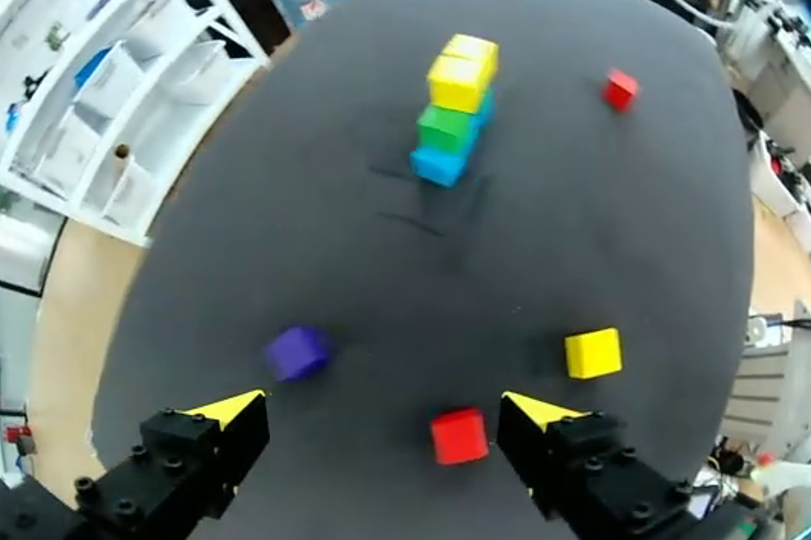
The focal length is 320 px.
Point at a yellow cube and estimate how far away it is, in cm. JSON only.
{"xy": [596, 350], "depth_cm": 18.0}
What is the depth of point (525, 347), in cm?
22.0
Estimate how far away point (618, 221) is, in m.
0.221
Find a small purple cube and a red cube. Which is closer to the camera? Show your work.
Small purple cube: pixel (298, 353), depth ≈ 22.6 cm
Red cube: pixel (456, 432), depth ≈ 19.0 cm
Depths: 19.0 < 22.6
Closer: red cube
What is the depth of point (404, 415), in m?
0.228
